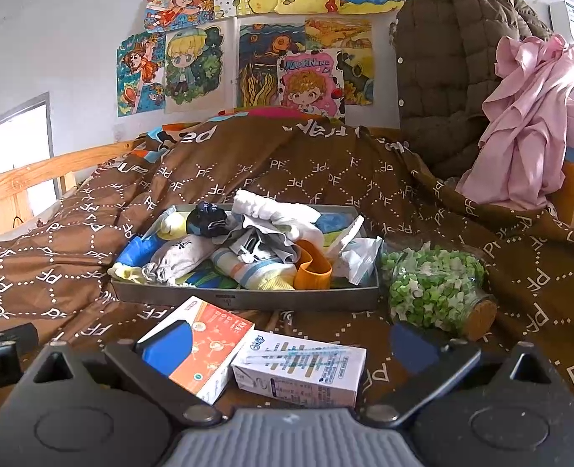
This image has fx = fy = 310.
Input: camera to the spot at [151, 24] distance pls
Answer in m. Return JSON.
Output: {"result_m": 1.032}
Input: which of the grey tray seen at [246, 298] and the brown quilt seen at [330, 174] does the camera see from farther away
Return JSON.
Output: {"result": "brown quilt"}
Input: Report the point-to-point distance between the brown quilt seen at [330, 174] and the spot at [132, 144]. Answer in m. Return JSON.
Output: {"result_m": 0.799}
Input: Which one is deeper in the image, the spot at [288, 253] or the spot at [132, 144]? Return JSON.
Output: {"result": "spot at [132, 144]"}
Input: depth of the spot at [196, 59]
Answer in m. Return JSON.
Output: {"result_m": 1.097}
